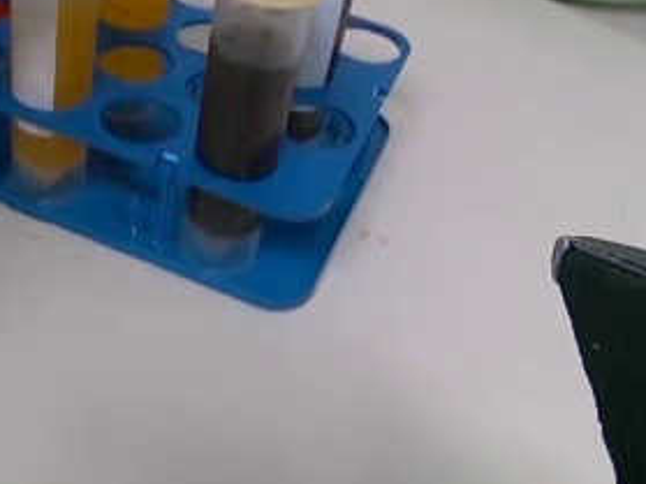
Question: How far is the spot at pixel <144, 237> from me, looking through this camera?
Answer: The depth is 12.5 in.

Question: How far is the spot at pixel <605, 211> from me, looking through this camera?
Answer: The depth is 15.7 in.

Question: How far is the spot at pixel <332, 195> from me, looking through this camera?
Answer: The depth is 11.6 in.

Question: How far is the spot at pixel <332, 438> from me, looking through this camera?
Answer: The depth is 11.0 in.

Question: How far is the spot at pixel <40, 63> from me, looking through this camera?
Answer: The depth is 11.0 in.

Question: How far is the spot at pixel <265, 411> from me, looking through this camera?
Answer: The depth is 11.1 in.

